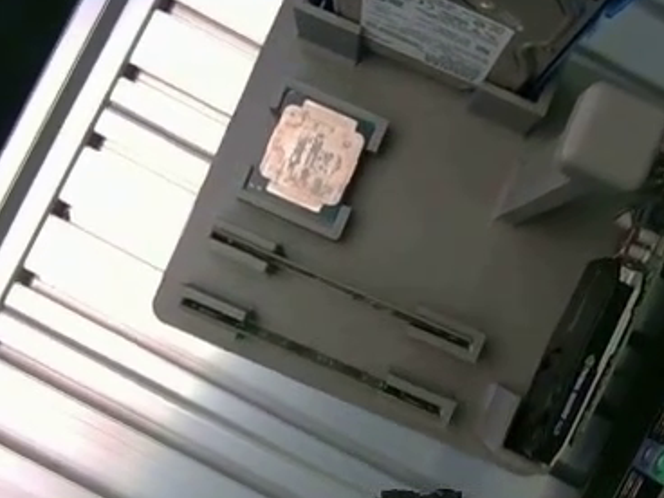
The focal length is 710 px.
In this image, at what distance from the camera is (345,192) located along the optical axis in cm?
35.7

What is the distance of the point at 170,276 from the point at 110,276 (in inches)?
1.34

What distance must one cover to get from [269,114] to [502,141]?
11.9 centimetres

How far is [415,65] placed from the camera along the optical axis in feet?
1.168

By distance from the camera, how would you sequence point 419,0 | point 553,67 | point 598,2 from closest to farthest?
point 598,2 → point 419,0 → point 553,67

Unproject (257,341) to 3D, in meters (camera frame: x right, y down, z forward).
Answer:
(-0.038, 0.048, 0.362)

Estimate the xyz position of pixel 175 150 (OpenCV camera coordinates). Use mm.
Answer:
(-81, -51, 379)

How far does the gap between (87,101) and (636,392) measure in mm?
323

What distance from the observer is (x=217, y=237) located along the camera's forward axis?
34.7 centimetres

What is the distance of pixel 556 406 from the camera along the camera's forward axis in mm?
286

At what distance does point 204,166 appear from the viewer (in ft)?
1.237

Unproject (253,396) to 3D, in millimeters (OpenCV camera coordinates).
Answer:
(-41, 77, 368)

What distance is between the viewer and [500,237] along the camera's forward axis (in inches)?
14.18

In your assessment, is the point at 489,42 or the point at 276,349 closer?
the point at 489,42

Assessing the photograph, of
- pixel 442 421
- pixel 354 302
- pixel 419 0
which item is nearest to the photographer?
pixel 419 0

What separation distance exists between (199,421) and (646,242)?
0.770 feet

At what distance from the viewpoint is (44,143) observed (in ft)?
1.254

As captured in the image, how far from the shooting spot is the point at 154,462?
0.369 meters

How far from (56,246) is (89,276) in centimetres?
2.3

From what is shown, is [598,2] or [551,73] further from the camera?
[551,73]

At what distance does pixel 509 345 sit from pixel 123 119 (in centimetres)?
23.1

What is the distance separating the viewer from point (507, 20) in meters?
0.265

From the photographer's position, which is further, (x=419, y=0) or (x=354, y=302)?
(x=354, y=302)
